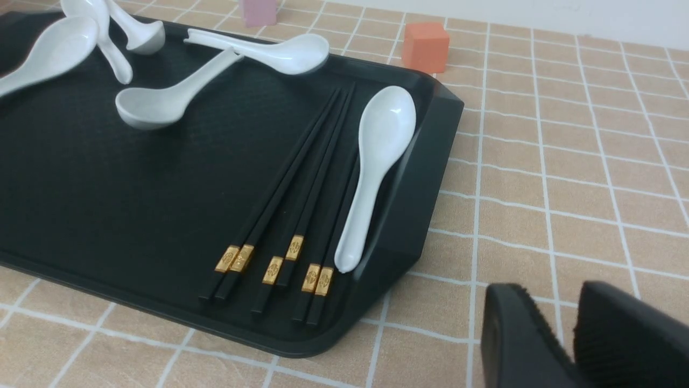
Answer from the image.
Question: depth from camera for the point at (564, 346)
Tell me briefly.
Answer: I'd say 0.118 m.

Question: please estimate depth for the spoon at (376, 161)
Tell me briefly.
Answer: Roughly 0.357 m from the viewpoint.

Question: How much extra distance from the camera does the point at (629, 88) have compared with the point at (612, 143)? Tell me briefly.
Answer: 0.067 m more distance.

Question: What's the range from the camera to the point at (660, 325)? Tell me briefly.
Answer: It's roughly 0.097 m from the lens.

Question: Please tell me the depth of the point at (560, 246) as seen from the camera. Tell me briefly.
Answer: Around 0.320 m.

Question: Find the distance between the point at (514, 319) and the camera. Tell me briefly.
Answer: I'd say 0.101 m.

